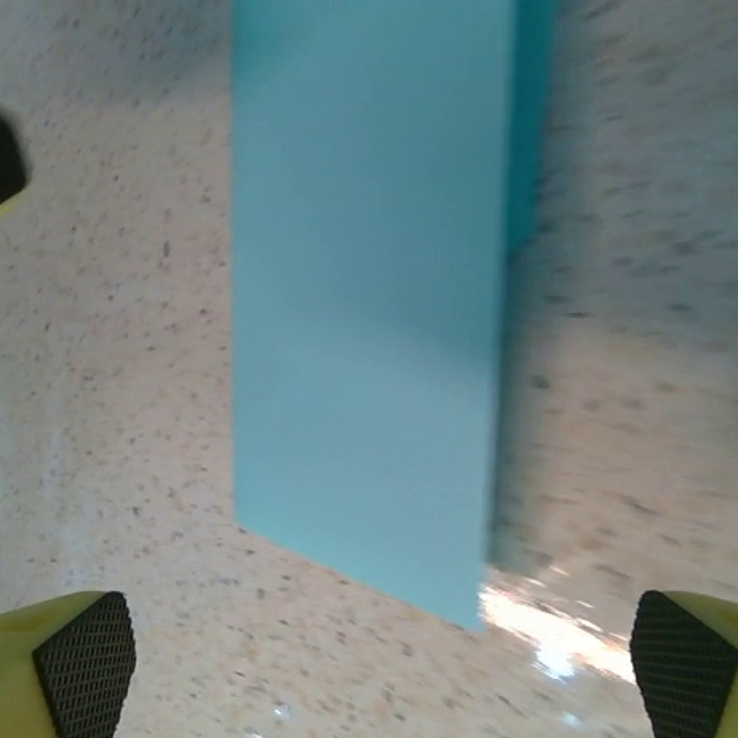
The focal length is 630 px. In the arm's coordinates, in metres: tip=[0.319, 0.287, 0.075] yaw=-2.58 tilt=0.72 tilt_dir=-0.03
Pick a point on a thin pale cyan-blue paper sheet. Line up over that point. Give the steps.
Thin pale cyan-blue paper sheet: pixel (376, 136)
Spot straight below the gripper: (549, 517)
Offset right in the image ≈ -0.046 m
Offset up in the image ≈ 0.095 m
Image right, in the arm's axes = (cos(yaw), sin(yaw)) = (cos(-2.58), sin(-2.58)) = (-0.846, -0.533)
Image up, in the arm's axes = (-sin(yaw), cos(yaw)) = (0.533, -0.846)
Move = offset right * image right + offset up * image up = -0.046 * (-0.846, -0.533) + 0.095 * (0.533, -0.846) = (0.090, -0.056) m
New position = tip + move = (0.319, 0.287) + (0.090, -0.056) = (0.409, 0.231) m
Length of the move = sqrt(0.090^2 + (-0.056)^2) = 0.106 m
Lined up to begin with (within 0.02 m)? 0.106 >= 0.02, so no
